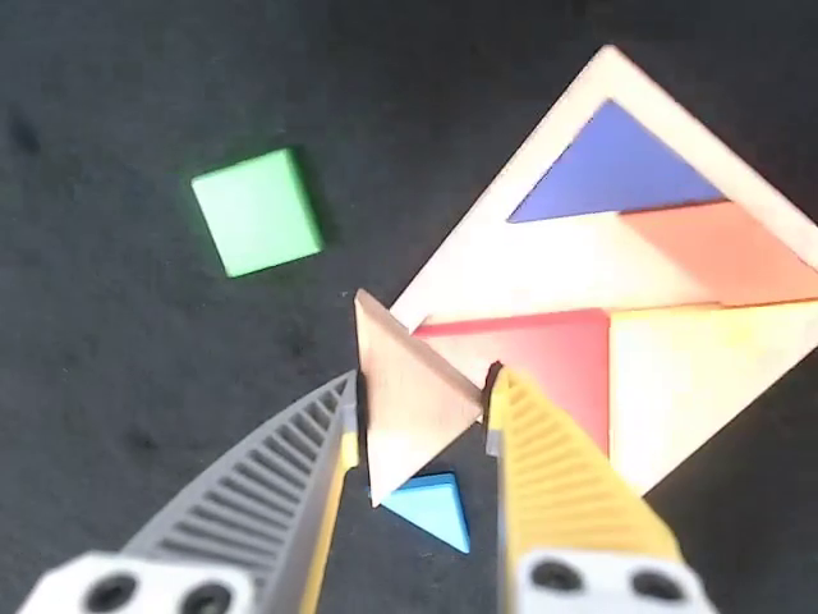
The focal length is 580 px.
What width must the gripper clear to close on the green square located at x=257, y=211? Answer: It measures about 36 mm.
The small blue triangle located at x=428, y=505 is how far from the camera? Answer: Around 229 mm.
